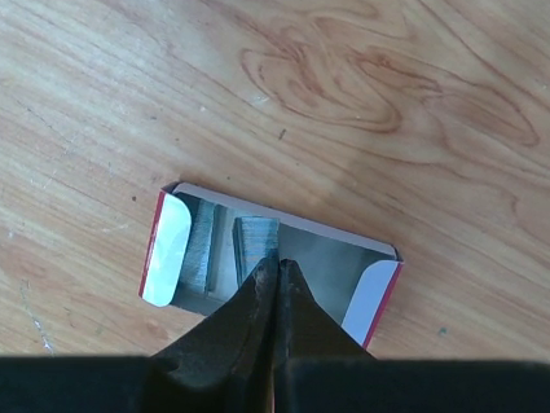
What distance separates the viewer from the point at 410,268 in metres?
0.154

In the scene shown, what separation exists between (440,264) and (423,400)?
0.127 meters

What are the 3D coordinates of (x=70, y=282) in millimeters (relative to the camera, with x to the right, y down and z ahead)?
(-68, 26, 172)

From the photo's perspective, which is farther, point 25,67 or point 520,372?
point 25,67

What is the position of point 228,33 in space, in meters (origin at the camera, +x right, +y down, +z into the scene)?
(-0.012, -0.045, 0.132)

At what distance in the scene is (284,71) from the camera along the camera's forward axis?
13.4cm

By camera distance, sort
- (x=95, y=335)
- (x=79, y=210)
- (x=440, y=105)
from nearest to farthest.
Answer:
1. (x=440, y=105)
2. (x=79, y=210)
3. (x=95, y=335)

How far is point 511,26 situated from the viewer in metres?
0.122

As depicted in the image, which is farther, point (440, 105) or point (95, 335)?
point (95, 335)

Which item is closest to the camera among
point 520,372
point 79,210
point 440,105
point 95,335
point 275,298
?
point 520,372

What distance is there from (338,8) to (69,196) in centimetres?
9.8

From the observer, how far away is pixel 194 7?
131 millimetres

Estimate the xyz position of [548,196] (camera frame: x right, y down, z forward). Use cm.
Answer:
(7.8, -0.3, 13.9)

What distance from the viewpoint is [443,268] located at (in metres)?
0.152

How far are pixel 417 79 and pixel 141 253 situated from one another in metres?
0.099

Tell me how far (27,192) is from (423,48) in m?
0.125

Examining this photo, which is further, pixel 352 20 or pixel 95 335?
pixel 95 335

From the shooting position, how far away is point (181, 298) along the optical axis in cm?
16.0

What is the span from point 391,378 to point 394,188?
0.379ft

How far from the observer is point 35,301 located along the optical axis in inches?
6.98

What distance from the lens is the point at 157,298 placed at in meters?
0.157

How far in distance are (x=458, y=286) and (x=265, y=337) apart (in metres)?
0.088

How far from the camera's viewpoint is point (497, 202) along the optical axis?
141 mm
